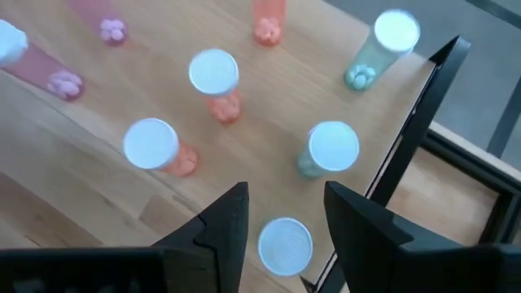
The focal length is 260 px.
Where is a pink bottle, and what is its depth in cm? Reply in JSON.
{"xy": [264, 17], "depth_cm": 18.7}
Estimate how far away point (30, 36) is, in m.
0.21
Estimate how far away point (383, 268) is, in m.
0.06
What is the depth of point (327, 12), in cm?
21.9
